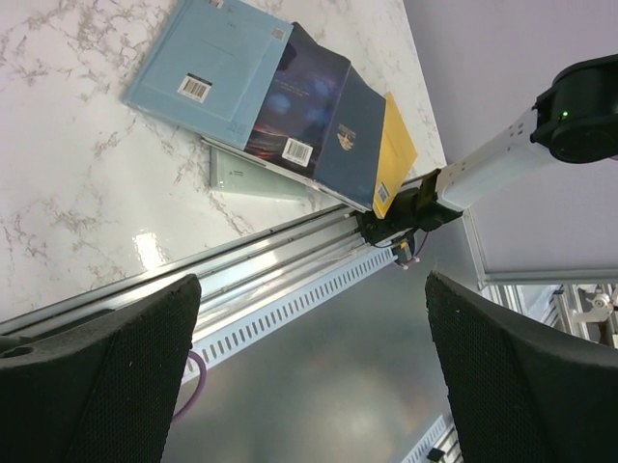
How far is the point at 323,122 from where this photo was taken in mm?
525

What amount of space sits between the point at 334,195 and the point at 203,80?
0.762ft

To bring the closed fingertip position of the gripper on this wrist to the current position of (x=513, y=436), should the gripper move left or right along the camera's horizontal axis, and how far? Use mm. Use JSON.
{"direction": "right", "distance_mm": 45}

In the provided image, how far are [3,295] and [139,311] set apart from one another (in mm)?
356

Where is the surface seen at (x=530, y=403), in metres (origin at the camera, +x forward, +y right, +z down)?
(0.076, 0.044, 0.035)

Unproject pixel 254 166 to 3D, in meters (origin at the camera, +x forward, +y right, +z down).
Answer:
(0.523, -0.083, -0.092)

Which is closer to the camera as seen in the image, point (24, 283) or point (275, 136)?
point (24, 283)

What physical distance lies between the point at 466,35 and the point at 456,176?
0.46m

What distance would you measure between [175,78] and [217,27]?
0.10 meters

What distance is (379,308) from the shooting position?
68.5cm

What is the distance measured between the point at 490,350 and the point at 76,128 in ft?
1.52

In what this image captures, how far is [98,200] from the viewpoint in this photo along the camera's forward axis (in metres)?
0.42

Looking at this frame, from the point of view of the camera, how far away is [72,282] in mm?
393

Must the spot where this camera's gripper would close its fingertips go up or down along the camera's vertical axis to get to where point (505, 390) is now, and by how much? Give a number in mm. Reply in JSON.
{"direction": "down", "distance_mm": 17}

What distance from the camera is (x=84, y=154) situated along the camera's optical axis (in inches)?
16.24

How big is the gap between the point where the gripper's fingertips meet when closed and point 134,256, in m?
0.35

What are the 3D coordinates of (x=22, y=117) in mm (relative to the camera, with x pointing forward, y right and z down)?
(381, -298, -118)

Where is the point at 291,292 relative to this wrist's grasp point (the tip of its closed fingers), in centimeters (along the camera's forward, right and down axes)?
(41.6, -3.3, 7.1)

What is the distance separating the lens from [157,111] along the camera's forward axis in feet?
1.45

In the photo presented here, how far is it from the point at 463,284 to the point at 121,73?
783 mm

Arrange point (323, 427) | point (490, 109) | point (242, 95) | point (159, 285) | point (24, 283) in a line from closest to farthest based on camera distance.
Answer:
point (24, 283)
point (159, 285)
point (242, 95)
point (323, 427)
point (490, 109)

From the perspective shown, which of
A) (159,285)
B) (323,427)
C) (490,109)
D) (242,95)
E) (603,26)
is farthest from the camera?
(490,109)

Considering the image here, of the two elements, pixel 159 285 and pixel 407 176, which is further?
pixel 407 176

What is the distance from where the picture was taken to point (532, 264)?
0.88 m

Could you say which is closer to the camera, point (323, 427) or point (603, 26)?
point (323, 427)

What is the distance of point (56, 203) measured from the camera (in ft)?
1.28

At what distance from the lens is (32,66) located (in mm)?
390
